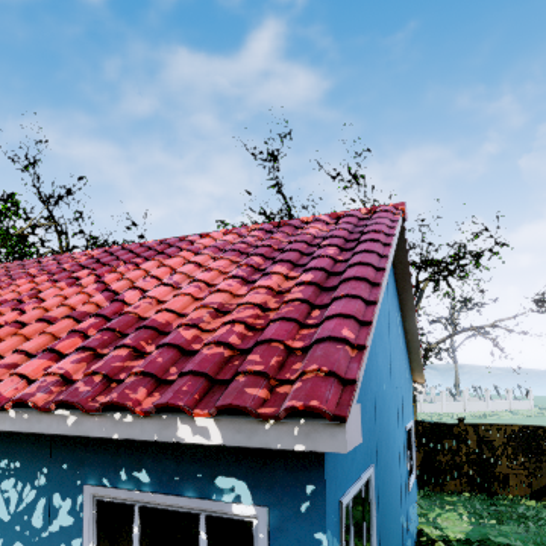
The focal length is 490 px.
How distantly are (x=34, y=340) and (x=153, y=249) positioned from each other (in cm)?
407

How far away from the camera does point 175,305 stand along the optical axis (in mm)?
5949

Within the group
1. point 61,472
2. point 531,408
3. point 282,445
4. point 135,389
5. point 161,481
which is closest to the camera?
point 282,445

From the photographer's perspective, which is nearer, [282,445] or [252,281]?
[282,445]

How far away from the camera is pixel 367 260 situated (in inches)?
242

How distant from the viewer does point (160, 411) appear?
4016mm

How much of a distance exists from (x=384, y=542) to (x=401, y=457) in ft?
9.59

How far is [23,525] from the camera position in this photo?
4.77 m

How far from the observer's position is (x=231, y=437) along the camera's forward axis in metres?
3.57

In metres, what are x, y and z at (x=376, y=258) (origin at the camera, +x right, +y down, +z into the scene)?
(1.24, -0.14, 6.34)

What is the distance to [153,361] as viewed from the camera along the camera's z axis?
448cm

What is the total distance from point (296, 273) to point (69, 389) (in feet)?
10.8

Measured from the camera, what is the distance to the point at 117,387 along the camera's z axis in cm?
416

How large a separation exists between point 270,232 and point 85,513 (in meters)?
6.02

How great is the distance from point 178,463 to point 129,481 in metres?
0.60

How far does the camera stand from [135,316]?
235 inches

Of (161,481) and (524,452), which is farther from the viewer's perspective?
(524,452)

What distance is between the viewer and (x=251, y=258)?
727 centimetres

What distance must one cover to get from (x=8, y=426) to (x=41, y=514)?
1206 millimetres

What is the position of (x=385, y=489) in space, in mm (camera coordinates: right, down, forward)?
(1668, 3270, 7242)

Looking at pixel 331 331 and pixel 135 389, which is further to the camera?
pixel 331 331

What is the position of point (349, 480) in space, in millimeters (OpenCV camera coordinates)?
(752, 2091, 4798)

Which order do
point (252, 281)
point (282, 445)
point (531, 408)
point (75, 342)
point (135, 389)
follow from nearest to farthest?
point (282, 445), point (135, 389), point (75, 342), point (252, 281), point (531, 408)
